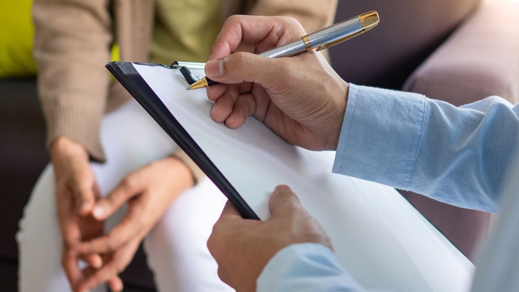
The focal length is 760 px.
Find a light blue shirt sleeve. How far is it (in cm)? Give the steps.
Pixel: (430, 145)
Edges: (341, 131), (514, 157)
Size in pixels = sqrt((514 - 341)^2 + (157 - 131)^2) = 175 px
Real size ≈ 12.8 cm
Distance from the camera = focal length * real size / size in pixels = 760 * 12.8 / 175 = 55.6 cm
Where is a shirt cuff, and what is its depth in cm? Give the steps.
Pixel: (380, 135)
Edges: (368, 179), (392, 91)
Size in pixels = sqrt((392 - 368)^2 + (179 - 91)^2) = 91 px
Real size ≈ 6.8 cm
Distance from the camera = focal length * real size / size in pixels = 760 * 6.8 / 91 = 56.8 cm
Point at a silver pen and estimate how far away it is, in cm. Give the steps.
Pixel: (314, 41)
Edges: (188, 87), (378, 17)
Size in pixels = sqrt((378 - 188)^2 + (87 - 17)^2) = 202 px
Real size ≈ 14.6 cm
Distance from the camera = focal length * real size / size in pixels = 760 * 14.6 / 202 = 54.9 cm
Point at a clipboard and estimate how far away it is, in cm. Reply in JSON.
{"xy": [326, 194], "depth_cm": 52.0}
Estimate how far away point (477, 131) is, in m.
0.545
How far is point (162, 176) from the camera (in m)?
0.735
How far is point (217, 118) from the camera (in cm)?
53.4
